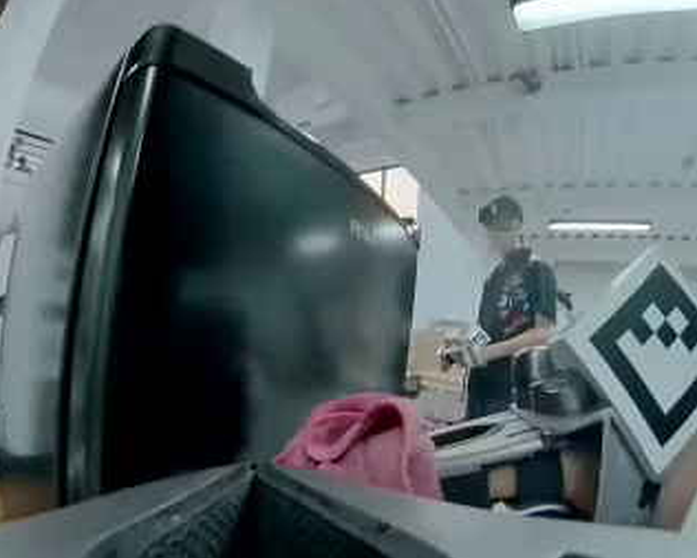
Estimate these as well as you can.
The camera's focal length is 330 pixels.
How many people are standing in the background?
One

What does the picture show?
A pink cloth sits at a gripper in front of a large glossy black appliance, while a person in a cap stands in the background of a white-ceilinged room.

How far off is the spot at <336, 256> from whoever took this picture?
27.1 cm

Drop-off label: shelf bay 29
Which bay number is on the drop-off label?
Bay 29

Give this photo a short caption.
Gripper holding a pink cloth by a dark appliance

